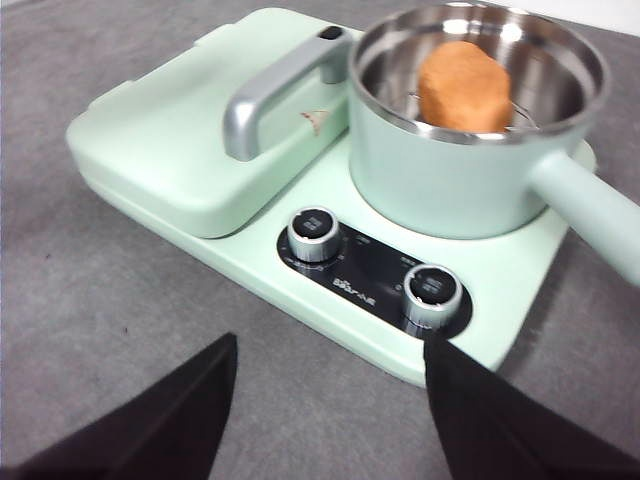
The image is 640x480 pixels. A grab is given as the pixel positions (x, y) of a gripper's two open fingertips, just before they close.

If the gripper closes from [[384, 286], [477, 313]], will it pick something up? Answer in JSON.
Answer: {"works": true}

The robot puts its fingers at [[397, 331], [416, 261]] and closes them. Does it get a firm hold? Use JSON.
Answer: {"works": true}

